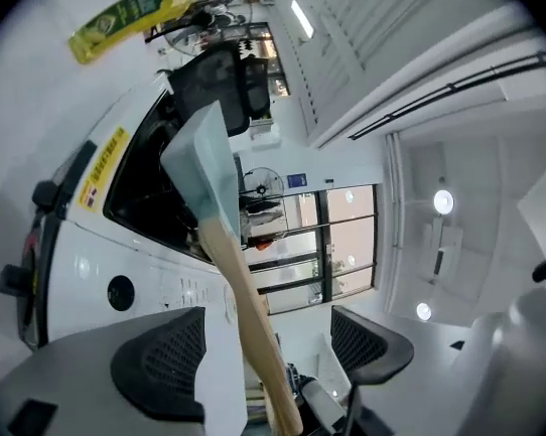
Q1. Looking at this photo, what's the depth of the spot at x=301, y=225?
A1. 404.2 cm

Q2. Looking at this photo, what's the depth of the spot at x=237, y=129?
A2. 86.0 cm

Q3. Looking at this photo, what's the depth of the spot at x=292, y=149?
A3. 350.2 cm

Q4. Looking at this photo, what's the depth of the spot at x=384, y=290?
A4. 433.1 cm

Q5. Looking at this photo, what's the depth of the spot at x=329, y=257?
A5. 420.3 cm

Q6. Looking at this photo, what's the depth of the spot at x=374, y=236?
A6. 442.7 cm

